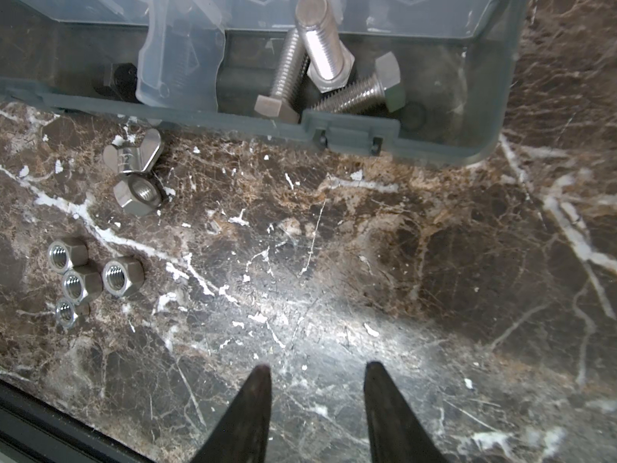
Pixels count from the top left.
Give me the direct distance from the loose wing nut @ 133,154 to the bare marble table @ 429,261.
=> 19.7 cm
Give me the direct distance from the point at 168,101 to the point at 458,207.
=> 15.8 cm
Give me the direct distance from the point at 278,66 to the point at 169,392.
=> 22.2 cm
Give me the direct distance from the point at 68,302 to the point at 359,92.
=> 25.3 cm
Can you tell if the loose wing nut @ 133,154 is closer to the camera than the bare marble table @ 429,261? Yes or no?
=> no
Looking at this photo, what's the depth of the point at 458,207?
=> 13.8 cm
